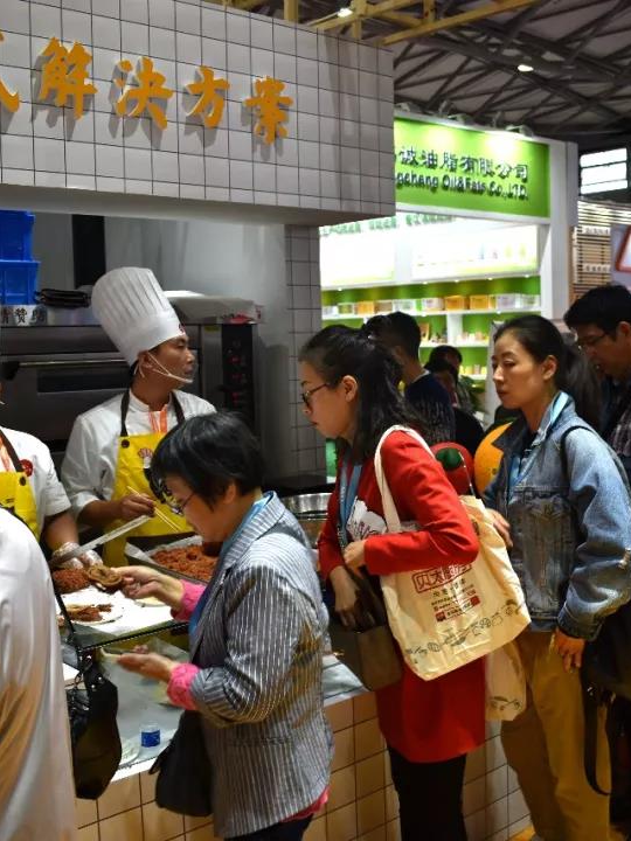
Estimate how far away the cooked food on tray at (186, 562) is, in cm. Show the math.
Edges: (149, 553), (215, 566)
Real size ≈ 20.9 cm
Size in the image = √((215 − 149)² + (566 − 553)²) = 67 px
Focal length ≈ 950 px
Depth = focal length × real size ÷ size in the image = 950 × 20.9 ÷ 67 = 296.3 cm
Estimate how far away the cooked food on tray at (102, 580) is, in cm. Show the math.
Edges: (86, 573), (123, 582)
Real size ≈ 11.0 cm
Size in the image = √((123 − 86)² + (582 − 573)²) = 38 px
Depth = focal length × real size ÷ size in the image = 950 × 11.0 ÷ 38 = 275.0 cm
